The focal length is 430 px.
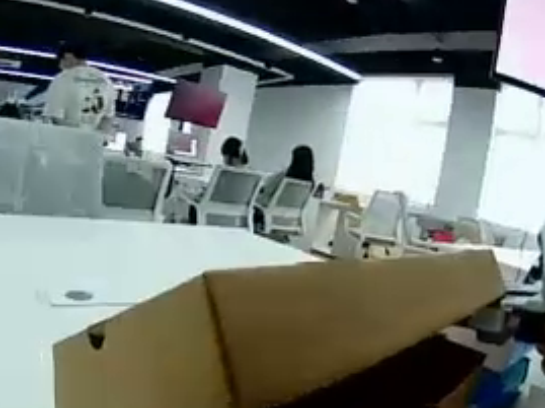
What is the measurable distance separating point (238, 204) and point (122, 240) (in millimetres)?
2416

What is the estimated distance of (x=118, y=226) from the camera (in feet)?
3.436

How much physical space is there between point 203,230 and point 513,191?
14.070 ft

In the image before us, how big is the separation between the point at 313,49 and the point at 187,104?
2196 millimetres

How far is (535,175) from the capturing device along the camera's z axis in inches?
163.20

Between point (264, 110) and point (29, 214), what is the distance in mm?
5251

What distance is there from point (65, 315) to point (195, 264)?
37.4 centimetres

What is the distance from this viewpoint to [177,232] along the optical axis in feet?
3.639

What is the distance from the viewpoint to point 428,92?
16.985ft

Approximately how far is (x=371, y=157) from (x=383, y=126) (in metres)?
0.453

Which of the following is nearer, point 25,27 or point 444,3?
point 444,3

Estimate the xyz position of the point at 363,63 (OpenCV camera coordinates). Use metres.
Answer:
(1.252, -1.953, 5.599)

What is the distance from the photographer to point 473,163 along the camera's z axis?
4689 mm

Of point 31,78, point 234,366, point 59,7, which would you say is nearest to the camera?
point 234,366

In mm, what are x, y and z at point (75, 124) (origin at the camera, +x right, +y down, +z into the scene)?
(-1252, -531, 2501)

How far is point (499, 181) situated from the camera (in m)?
4.450

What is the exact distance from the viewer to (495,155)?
4505 millimetres

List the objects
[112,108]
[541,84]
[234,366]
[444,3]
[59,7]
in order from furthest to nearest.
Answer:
[59,7]
[444,3]
[112,108]
[541,84]
[234,366]

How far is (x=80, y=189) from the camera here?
1118 millimetres

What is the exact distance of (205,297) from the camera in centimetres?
9.1

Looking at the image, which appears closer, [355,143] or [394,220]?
[394,220]

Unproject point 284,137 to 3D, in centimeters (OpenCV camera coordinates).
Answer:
(17.4, -95.6, 603.5)
